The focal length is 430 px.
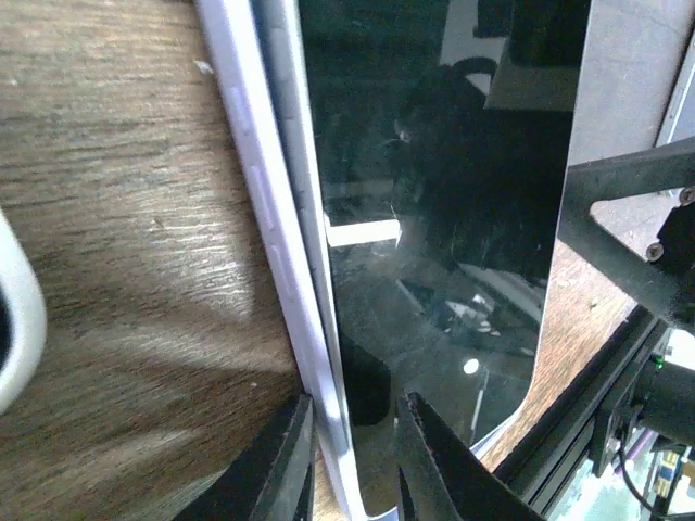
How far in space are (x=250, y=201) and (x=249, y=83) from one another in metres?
0.021

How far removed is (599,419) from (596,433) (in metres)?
0.013

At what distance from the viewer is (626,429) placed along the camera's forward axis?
1.142 ft

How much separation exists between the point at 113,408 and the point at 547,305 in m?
0.184

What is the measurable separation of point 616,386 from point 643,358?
5.8 cm

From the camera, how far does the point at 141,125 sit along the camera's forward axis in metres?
0.061

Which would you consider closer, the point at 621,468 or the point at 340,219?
the point at 340,219

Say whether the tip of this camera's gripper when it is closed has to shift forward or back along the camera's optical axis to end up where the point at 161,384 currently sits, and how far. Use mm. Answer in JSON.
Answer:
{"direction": "back", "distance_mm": 23}

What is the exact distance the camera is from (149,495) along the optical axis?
0.075 metres

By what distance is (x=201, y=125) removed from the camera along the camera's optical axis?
6.7 centimetres

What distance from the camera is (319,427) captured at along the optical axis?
96mm

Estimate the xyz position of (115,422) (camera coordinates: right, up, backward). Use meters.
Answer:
(-0.038, -0.026, -0.068)

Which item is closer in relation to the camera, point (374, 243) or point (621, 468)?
point (374, 243)

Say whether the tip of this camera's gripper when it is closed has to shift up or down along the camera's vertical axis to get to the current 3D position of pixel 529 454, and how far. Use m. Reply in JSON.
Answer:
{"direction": "down", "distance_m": 0.069}

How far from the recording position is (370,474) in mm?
109

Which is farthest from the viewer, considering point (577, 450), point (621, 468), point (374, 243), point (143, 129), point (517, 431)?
point (621, 468)

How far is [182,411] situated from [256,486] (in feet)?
0.088

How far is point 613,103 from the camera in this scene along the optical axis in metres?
0.197

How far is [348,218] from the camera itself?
8.0cm

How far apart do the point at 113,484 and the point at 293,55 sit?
7.5cm

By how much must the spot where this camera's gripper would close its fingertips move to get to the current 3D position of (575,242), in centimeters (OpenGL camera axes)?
(6.3, 4.1, -2.6)

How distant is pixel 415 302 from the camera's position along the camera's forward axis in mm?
100

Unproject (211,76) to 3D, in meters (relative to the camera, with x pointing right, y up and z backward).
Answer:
(-0.022, 0.030, -0.066)

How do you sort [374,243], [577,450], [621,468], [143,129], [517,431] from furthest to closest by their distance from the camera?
[621,468] > [577,450] > [517,431] > [374,243] > [143,129]

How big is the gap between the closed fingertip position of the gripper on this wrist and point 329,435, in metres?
0.007

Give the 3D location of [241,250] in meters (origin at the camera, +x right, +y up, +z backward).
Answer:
(-0.020, 0.003, -0.077)

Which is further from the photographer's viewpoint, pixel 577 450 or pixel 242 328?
pixel 577 450
